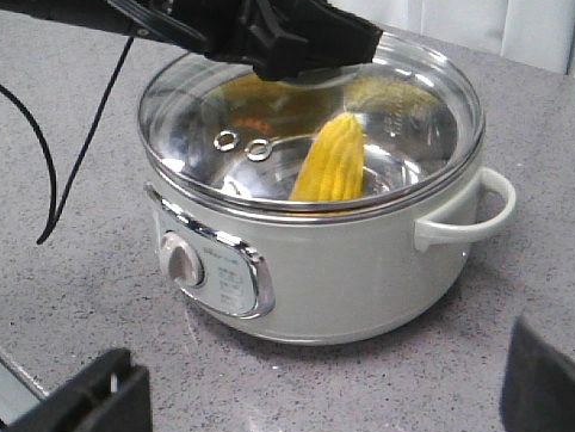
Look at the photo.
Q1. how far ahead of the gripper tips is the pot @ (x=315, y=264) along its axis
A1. Roughly 22.1 cm ahead of the tips.

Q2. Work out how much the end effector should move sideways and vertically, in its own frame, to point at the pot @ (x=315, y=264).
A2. The gripper should go 0.2 cm to the left and 7.4 cm down.

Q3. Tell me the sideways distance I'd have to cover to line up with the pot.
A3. Best guess: 0.2 cm to the left.

